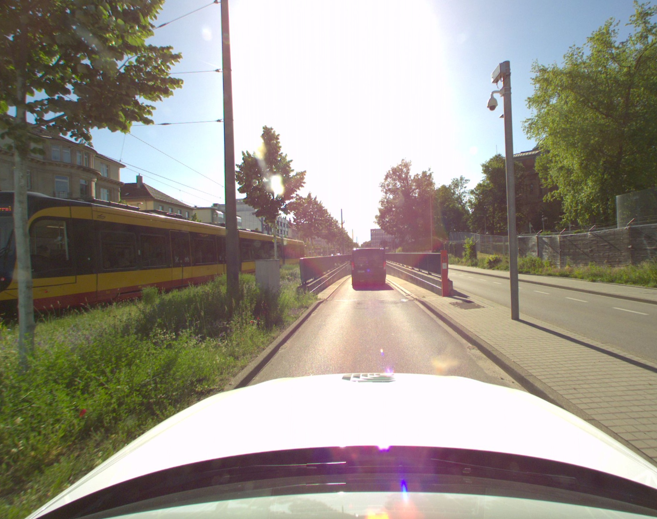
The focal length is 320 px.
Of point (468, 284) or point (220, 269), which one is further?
point (220, 269)

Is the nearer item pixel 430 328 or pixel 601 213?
pixel 430 328

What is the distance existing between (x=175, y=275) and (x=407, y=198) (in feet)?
194

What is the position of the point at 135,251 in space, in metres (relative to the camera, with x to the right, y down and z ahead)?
(-7.36, -0.31, 13.32)

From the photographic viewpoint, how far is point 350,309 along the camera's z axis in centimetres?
935

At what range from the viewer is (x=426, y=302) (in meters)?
9.52

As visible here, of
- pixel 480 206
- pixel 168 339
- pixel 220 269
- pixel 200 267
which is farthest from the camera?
pixel 480 206

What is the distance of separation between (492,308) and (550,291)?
589 cm

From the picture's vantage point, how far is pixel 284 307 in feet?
24.8

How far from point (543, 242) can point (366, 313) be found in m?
16.4

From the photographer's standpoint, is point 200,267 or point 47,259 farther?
point 200,267

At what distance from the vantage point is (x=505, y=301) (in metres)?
9.25

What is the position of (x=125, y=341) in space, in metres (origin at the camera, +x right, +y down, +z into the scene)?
(-2.39, 0.97, 4.17)

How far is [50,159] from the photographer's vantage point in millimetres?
4104

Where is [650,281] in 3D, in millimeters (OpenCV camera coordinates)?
(11520, 802, 10181)

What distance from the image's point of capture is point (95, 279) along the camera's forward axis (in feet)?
34.0

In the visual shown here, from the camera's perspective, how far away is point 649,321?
19.9 feet

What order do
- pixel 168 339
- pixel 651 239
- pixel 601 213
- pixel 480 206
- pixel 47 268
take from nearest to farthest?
pixel 168 339
pixel 47 268
pixel 651 239
pixel 601 213
pixel 480 206

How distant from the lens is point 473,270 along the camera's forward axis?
24.0 meters

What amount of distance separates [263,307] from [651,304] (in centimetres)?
1048

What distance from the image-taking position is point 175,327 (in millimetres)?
5869

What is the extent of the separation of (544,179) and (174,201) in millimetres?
69467

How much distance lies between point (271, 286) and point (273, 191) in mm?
6616
